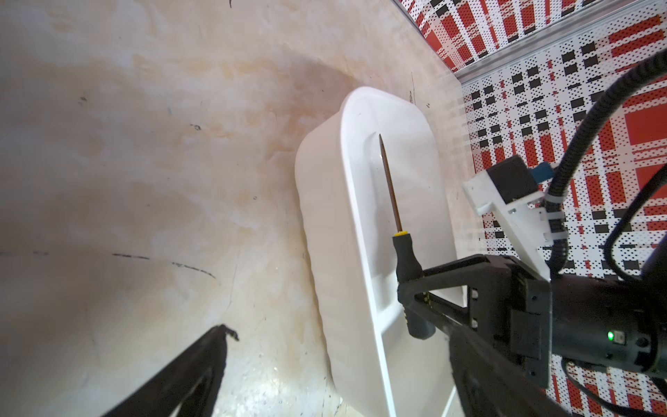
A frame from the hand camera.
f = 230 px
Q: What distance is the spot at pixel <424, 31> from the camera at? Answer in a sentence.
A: It's about 545 millimetres away.
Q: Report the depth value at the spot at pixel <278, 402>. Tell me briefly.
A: Depth: 161 millimetres.
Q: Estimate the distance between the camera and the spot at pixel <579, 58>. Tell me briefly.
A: About 564 millimetres from the camera.
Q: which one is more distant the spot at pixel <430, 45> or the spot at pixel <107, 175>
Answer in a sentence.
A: My answer is the spot at pixel <430, 45>.
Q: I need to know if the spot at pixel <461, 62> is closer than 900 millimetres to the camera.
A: yes
